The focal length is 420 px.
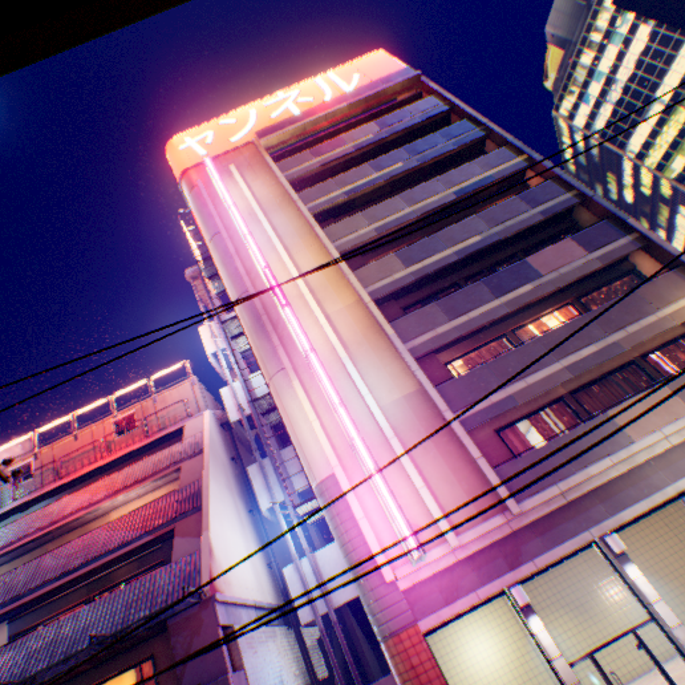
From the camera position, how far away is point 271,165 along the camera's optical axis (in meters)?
22.9

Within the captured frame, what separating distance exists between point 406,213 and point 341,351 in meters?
7.81

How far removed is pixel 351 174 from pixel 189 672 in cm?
2074

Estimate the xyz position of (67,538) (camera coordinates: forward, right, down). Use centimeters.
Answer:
(1785, -1224, 865)

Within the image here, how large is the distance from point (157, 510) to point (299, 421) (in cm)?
652

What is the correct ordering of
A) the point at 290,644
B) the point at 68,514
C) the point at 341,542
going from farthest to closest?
the point at 68,514 → the point at 290,644 → the point at 341,542

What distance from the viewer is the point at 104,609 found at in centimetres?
1198

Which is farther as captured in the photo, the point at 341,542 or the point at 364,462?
the point at 341,542

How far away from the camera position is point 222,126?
26.3 metres

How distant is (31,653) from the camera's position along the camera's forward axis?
1144 cm

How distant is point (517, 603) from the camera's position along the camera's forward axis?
36.7 ft

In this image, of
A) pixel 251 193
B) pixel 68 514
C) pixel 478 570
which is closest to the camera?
pixel 478 570

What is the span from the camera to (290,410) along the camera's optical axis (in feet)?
49.6

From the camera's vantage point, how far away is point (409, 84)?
25.4 metres

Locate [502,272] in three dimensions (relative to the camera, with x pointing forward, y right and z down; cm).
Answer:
(1693, 610, -270)

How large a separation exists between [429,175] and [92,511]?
22714mm

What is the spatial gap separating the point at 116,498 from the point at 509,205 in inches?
826

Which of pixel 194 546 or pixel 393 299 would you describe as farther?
pixel 393 299

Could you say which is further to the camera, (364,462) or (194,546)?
(194,546)

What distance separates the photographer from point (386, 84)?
82.7 feet

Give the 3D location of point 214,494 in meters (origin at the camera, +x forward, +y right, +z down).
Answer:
(15.63, -4.88, 5.72)

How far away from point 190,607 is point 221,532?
3.20 metres

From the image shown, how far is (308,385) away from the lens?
608 inches
